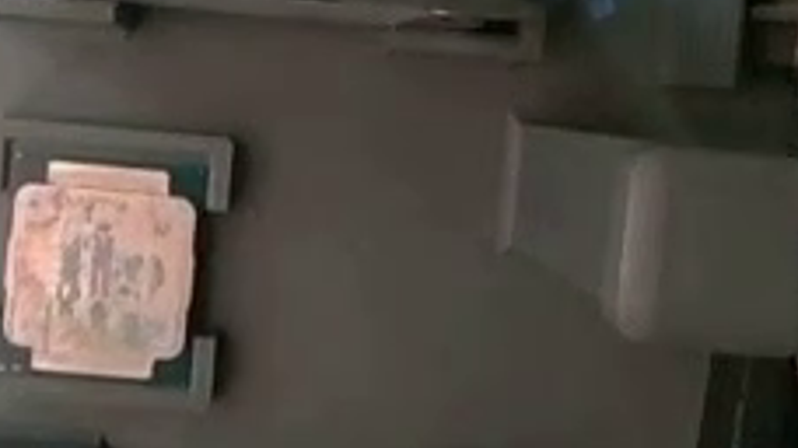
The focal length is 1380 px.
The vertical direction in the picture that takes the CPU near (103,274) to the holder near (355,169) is up.
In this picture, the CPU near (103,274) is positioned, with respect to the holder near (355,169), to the left.
